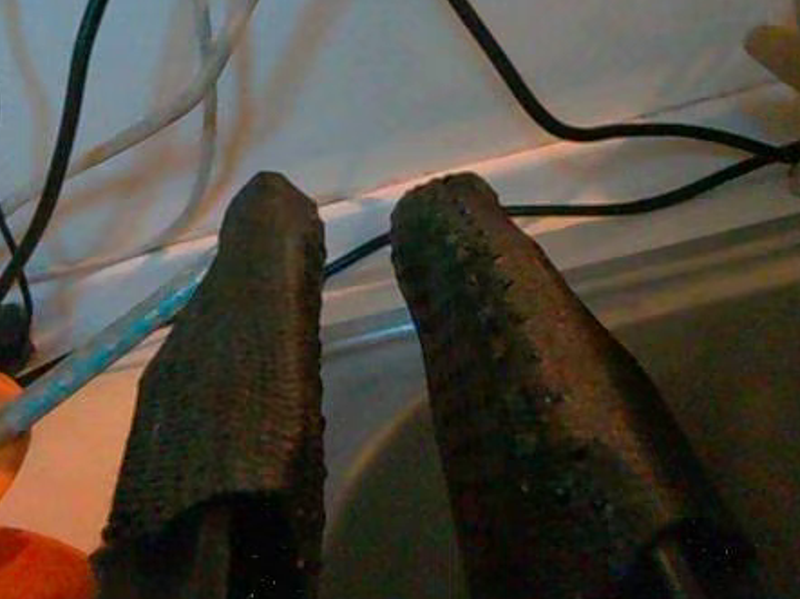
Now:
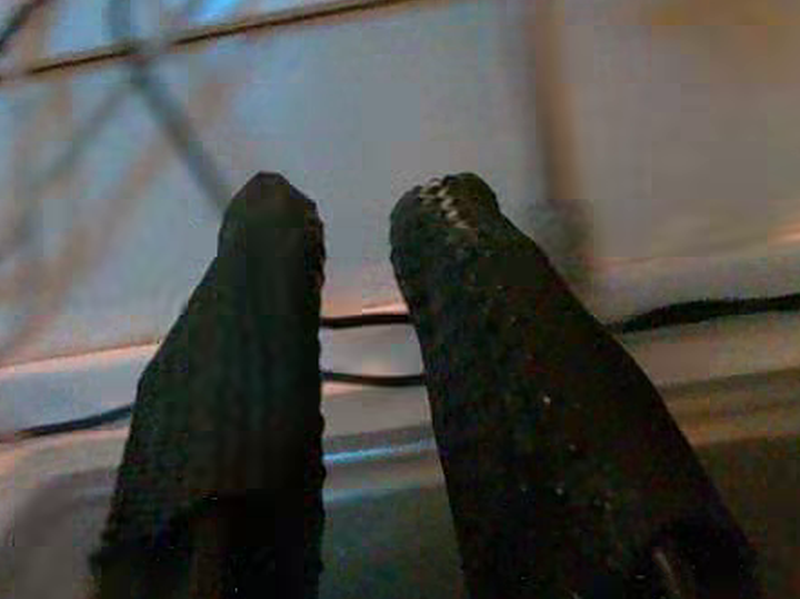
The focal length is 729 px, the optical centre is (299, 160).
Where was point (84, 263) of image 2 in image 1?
[263, 118]
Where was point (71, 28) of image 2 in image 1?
out of view
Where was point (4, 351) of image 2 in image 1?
[181, 228]
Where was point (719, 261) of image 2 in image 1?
out of view
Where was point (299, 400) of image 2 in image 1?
on the gripper
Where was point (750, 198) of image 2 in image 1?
out of view
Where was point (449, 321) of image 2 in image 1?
on the gripper
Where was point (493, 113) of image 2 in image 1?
out of view
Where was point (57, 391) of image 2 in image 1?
hidden
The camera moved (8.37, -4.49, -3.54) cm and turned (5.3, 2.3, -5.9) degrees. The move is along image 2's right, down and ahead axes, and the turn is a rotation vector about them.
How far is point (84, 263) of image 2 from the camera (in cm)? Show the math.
Match in image 1: (263, 118)
Lens distortion: small
Corrected for the turn = (263, 118) rotated by (-5.3, -2.3, 5.9) degrees = (235, 180)
Shift in x = 235 - 84 = 151 px
Pixels from centre = 235 - 299 = -64 px
Depth = (focal length × move right - pixels from centre × move ahead) / shift = (729 × 8.37 - (-64) × (-3.54)) / 151 = (6101.73 - 226.56) / 151 = 5875.17 / 151 = 38.9 cm
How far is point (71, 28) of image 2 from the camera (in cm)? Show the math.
Match in image 1: out of view, so can't triangulate
Depth ≈ 35.3 cm
